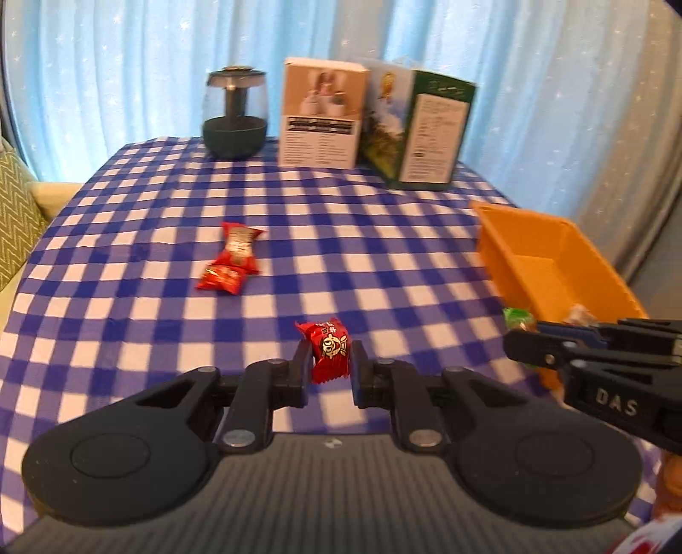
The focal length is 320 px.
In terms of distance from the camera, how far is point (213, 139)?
1.647 ft

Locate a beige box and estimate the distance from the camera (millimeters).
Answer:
(322, 113), 479 millimeters

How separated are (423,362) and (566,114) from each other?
879 mm

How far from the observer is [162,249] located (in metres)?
0.327

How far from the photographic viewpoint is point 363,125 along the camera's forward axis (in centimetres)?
56.8

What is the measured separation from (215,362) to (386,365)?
0.183 metres

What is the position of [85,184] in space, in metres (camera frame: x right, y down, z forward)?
(-0.431, -0.148, 0.421)

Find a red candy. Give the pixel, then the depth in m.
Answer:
(328, 352), 0.146 m

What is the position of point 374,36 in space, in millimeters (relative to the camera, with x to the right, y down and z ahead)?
(94, -511, 561)

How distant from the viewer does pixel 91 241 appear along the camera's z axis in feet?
1.037

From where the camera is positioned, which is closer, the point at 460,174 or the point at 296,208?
the point at 296,208

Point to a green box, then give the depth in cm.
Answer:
(431, 132), 45.3 cm

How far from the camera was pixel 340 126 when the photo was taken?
0.498 meters

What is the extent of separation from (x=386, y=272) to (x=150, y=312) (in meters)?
0.250

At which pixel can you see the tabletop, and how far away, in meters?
(384, 264), 0.360 meters

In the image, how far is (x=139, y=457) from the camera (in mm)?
47

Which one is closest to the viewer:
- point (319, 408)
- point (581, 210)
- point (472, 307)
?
point (319, 408)

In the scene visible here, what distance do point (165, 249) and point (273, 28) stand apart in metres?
0.638

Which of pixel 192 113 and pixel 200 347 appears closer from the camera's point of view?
pixel 200 347

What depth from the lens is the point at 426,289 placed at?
1.112 feet

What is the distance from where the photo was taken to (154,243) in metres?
0.330
